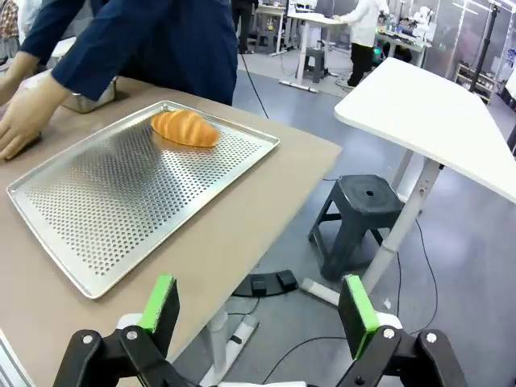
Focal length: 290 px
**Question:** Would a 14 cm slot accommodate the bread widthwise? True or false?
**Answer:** true

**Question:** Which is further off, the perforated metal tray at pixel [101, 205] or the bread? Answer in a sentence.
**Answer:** I'd go with the bread.

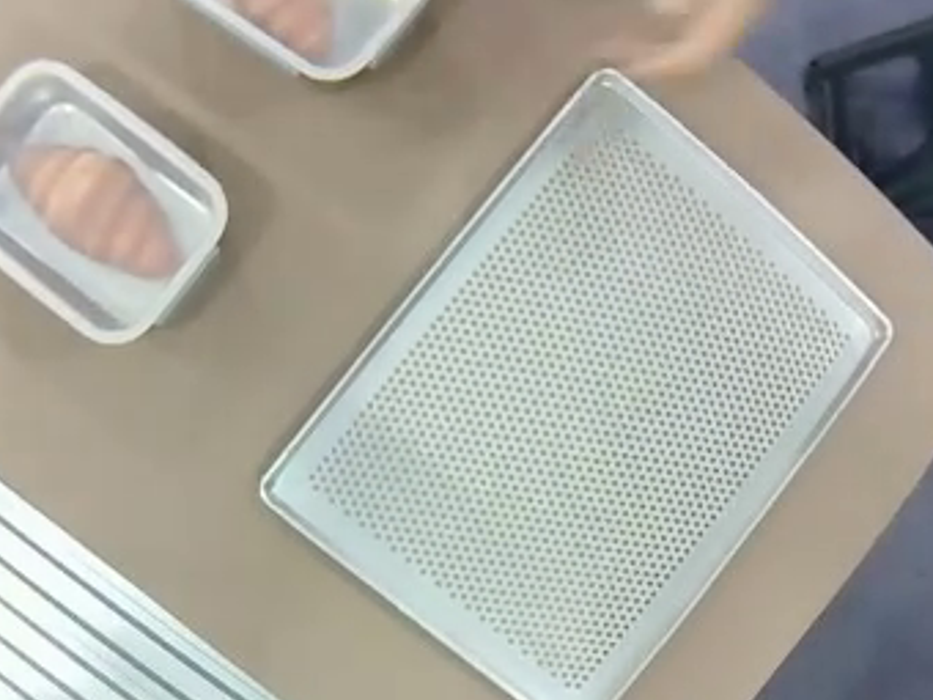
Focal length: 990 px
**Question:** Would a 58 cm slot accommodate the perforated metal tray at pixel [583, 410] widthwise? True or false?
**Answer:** true

